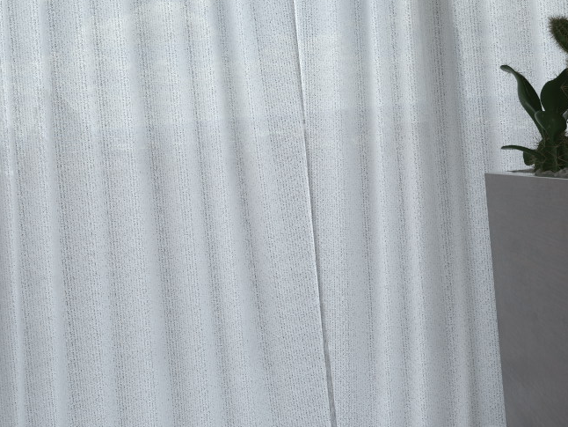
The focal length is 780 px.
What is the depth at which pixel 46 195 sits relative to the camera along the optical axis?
2.35 metres

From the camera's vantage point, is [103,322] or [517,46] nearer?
[517,46]

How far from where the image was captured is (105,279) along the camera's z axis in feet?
7.60

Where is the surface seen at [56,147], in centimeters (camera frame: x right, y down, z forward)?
(-65, -19, 226)

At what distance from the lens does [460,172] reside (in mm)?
2262

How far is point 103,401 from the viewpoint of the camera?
2363 millimetres

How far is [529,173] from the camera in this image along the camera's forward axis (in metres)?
1.30

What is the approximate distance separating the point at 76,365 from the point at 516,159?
1.41 m

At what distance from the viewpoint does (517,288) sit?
1.35 m

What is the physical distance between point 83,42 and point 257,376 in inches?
43.4

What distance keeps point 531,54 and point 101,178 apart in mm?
1293

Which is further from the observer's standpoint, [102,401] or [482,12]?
[102,401]

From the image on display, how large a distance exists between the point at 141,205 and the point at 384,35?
875 millimetres

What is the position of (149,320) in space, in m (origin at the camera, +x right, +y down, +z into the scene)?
(-0.40, 0.31, 2.35)

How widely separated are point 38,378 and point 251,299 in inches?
26.2

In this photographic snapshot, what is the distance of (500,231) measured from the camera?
143cm

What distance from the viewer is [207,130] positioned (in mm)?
2278

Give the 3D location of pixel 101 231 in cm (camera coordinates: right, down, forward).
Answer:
(-53, 5, 231)

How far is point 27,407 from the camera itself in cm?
234

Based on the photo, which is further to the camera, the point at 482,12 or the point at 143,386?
the point at 143,386

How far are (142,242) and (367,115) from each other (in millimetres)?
766
